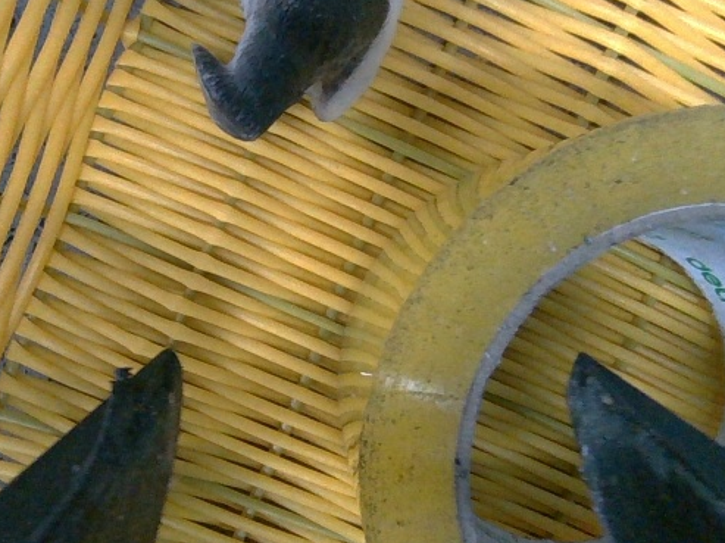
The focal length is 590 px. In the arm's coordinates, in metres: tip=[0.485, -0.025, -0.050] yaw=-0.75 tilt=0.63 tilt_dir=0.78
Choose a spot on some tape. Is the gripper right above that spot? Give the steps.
Tape: at (688, 180)
Spot straight below the gripper: (373, 372)
Gap right in the image ~ 0.044 m
Gap up in the image ~ 0.030 m
Image right, in the arm's axes = (cos(yaw), sin(yaw)) = (cos(-0.75), sin(-0.75)) = (0.732, -0.682)
Image up, in the arm's axes = (-sin(yaw), cos(yaw)) = (0.682, 0.732)
Move = gap right * image right + gap up * image up = 0.044 * (0.732, -0.682) + 0.030 * (0.682, 0.732) = (0.053, -0.008) m
Goal = tip + move = (0.485, -0.025) + (0.053, -0.008) = (0.538, -0.033) m
Distance to move = sqrt(0.053**2 + (-0.008)**2) = 0.054 m
Lined up (within 0.02 m)? 0.054 >= 0.02, so no
